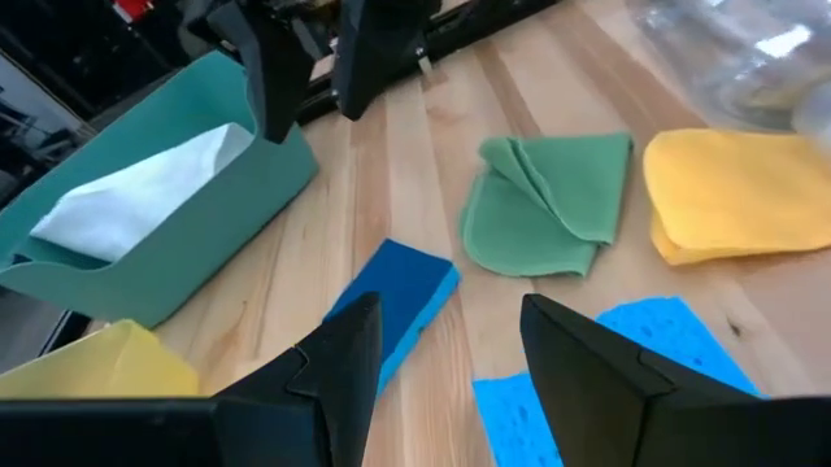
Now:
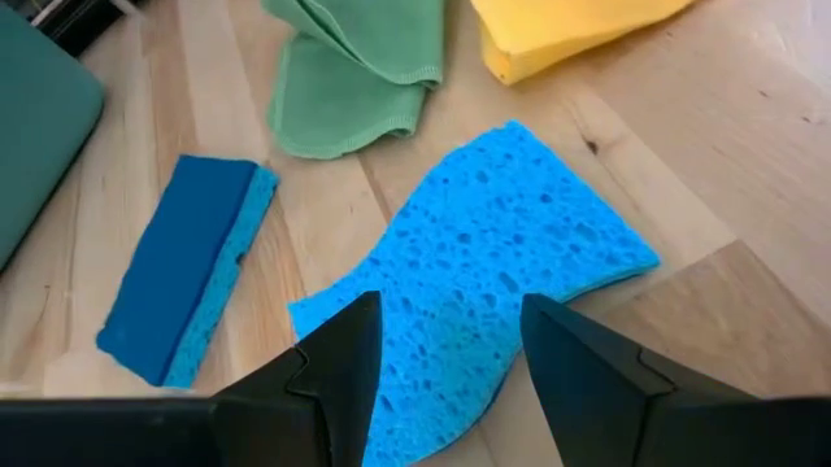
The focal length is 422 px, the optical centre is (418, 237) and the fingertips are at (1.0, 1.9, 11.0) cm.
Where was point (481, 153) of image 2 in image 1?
[646, 313]
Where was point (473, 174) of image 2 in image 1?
[639, 326]
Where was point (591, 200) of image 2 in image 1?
[735, 372]
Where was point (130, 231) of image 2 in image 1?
[324, 278]
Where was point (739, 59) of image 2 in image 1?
out of view
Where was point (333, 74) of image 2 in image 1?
[519, 212]
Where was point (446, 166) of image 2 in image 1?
[616, 313]
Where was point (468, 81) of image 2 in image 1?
[632, 249]
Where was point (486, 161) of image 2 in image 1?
[650, 320]
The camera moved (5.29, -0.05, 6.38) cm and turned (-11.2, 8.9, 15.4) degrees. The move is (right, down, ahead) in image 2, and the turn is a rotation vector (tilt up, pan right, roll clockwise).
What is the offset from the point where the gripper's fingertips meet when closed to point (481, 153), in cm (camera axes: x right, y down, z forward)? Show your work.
Match in image 1: (646, 313)
Lens distortion: small
With the camera's turn undone = (646, 313) rotated by (11.2, -8.9, -15.4) degrees = (568, 178)
Shift in x = 568 − 481 = 87 px
Pixels from centre = 568 − 418 = 150 px
Depth = (focal length × move right − pixels from centre × move ahead) ÷ shift = (422 × 5.29 − 150 × 6.38) ÷ 87 = (2232.38 − 957) ÷ 87 = 1275.38 ÷ 87 = 14.7 cm
Right of the camera = (x − centre x) × depth ÷ focal length = (481 − 418) × 14.7 ÷ 422 = 2.2 cm
Down from the camera = (y − centre y) × depth ÷ focal length = (153 − 237) × 14.7 ÷ 422 = -2.9 cm
Offset = (right, down, depth) − fingertips = (2.2, -2.9, 14.7) − (1.0, 1.9, 11.0) = (1.2, -4.8, 3.7) cm
Is that point where the fingertips would close? no
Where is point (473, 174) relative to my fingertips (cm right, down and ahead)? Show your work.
Match in image 1: (639, 326)
Lens distortion: small
With the camera's turn undone = (639, 326) rotated by (11.2, -8.9, -15.4) degrees = (564, 191)
Shift in x = 564 − 473 = 91 px
Pixels from centre = 564 − 418 = 146 px
Depth = (focal length × move right − pixels from centre × move ahead) ÷ shift = (422 × 5.29 − 146 × 6.38) ÷ 91 = (2232.38 − 931.48) ÷ 91 = 1300.9 ÷ 91 = 14.3 cm
Right of the camera = (x − centre x) × depth ÷ focal length = (473 − 418) × 14.3 ÷ 422 = 1.9 cm
Down from the camera = (y − centre y) × depth ÷ focal length = (174 − 237) × 14.3 ÷ 422 = -2.1 cm
Offset = (right, down, depth) − fingertips = (1.9, -2.1, 14.3) − (1.0, 1.9, 11.0) = (0.9, -4.0, 3.3) cm
Is that point where the fingertips would close? no
